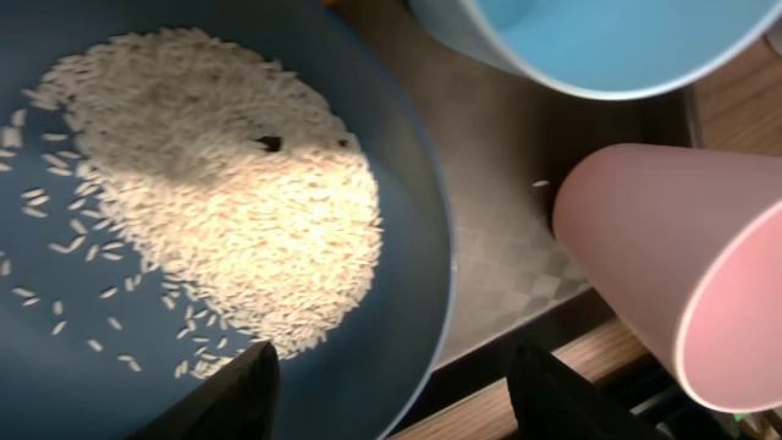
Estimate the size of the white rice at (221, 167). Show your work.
Real size ≈ 13.2 cm
Endpoints: (124, 35), (337, 324)
Size in the image = √((337 - 124)² + (324 - 35)²) = 359 px
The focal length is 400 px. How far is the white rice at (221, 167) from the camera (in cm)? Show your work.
Depth = focal length · real size / size in the image = 400 · 13.2 / 359 = 14.7 cm
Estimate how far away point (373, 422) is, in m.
0.152
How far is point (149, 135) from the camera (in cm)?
13.8
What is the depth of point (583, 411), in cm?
6.2
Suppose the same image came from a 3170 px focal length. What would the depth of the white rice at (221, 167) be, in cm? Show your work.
Depth = focal length · real size / size in the image = 3170 · 13.2 / 359 = 116.6 cm
